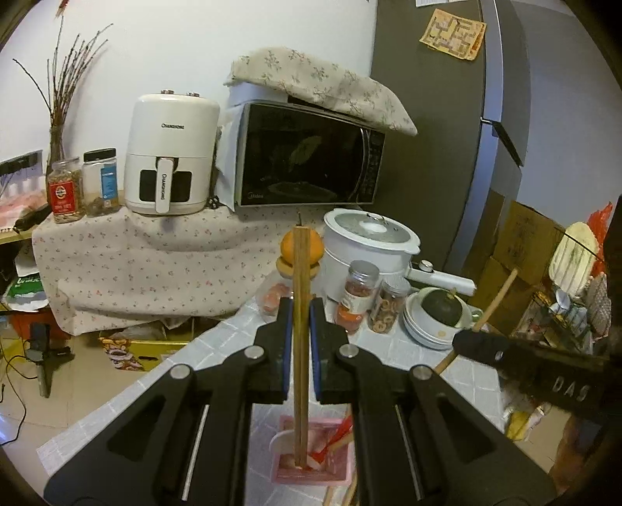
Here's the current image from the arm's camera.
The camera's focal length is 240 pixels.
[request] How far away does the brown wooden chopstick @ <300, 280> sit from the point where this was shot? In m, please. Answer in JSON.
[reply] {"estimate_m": 0.113}
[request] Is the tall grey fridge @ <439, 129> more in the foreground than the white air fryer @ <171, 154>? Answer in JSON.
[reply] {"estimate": false}
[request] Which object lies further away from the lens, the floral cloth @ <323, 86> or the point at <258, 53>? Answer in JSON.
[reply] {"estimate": "floral cloth @ <323, 86>"}
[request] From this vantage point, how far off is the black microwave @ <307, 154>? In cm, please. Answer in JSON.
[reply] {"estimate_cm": 56.2}
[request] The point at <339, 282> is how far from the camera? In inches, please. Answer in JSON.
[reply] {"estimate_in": 20.2}
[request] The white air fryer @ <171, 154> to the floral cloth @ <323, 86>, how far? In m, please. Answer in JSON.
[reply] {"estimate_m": 0.383}
